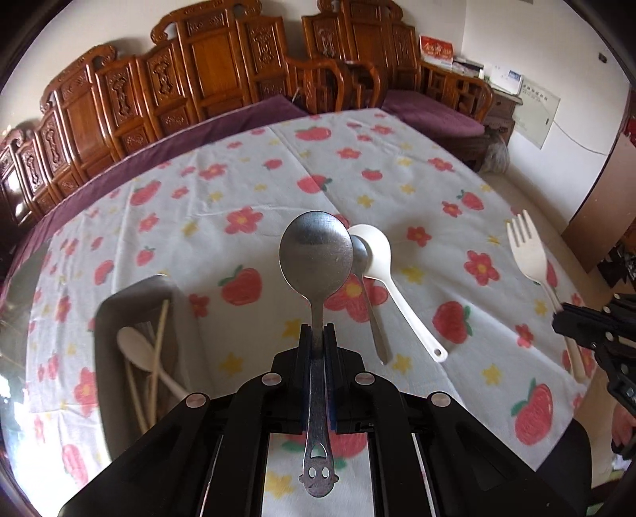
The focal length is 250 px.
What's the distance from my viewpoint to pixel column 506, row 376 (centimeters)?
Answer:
19.3 centimeters
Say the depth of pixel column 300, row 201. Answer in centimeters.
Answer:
34.7 centimeters
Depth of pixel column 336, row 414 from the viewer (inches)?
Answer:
2.6 inches
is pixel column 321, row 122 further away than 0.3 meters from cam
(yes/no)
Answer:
yes
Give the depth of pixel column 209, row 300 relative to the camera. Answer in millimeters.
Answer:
260 millimeters
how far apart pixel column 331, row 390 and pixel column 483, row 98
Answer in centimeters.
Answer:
138.9 centimeters
